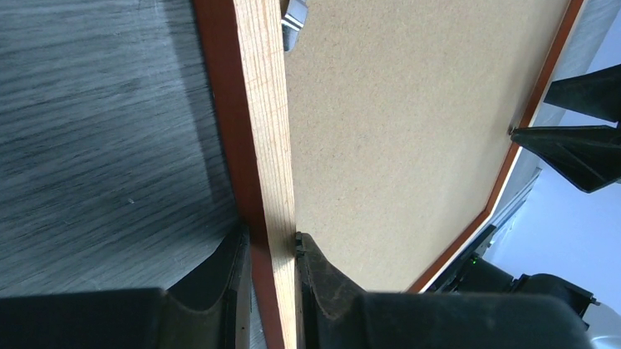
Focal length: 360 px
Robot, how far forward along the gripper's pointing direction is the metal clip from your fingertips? The metal clip is 31 millimetres ahead.
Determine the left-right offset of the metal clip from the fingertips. Approximately 8 millimetres to the right.
